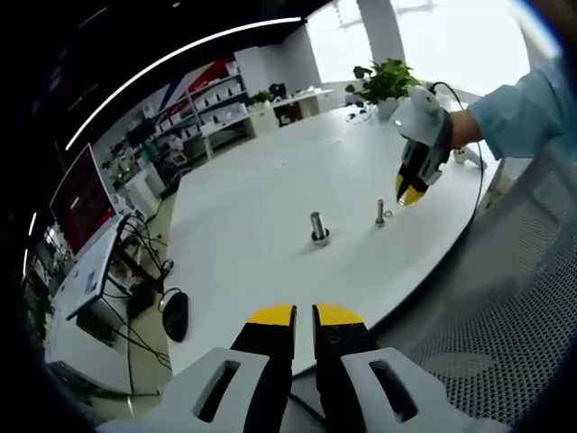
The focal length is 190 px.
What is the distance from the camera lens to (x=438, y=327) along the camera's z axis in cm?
19.1

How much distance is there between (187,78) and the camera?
3443 mm

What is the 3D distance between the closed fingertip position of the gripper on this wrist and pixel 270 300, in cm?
20.9

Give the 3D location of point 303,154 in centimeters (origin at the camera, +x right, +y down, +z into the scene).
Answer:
(1.5, -25.6, 72.0)

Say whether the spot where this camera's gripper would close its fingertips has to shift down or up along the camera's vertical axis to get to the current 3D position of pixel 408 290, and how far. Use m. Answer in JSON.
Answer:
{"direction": "down", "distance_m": 0.059}

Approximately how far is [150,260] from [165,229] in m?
0.58

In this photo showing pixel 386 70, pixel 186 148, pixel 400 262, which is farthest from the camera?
pixel 186 148

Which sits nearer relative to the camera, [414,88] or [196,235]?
[414,88]

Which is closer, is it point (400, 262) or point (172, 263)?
point (400, 262)

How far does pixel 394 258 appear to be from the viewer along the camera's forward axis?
300 millimetres

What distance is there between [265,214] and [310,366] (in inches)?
14.72

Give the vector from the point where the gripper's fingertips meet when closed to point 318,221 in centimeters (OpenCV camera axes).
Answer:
(3.7, -4.8, 21.4)

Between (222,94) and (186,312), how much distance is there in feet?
17.67

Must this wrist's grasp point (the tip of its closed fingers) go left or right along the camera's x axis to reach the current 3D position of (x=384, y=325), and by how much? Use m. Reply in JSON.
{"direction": "right", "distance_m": 0.127}

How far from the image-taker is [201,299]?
34.1 centimetres

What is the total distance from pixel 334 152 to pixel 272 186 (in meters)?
0.27

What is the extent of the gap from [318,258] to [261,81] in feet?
18.09

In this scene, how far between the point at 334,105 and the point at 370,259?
3792 mm

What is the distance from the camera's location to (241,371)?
4.9 centimetres

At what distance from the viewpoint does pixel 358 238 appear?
1.166 ft

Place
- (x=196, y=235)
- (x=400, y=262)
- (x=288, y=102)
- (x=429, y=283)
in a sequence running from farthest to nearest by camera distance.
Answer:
(x=288, y=102), (x=196, y=235), (x=400, y=262), (x=429, y=283)

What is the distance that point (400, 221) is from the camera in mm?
354

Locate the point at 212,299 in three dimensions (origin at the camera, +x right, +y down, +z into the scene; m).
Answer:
(-0.176, 0.160, 0.334)

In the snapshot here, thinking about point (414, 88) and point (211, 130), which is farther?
point (211, 130)

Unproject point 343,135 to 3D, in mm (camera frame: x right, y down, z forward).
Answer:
(200, -380, 788)

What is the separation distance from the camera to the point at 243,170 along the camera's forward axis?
0.77 meters

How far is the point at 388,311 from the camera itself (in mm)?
239
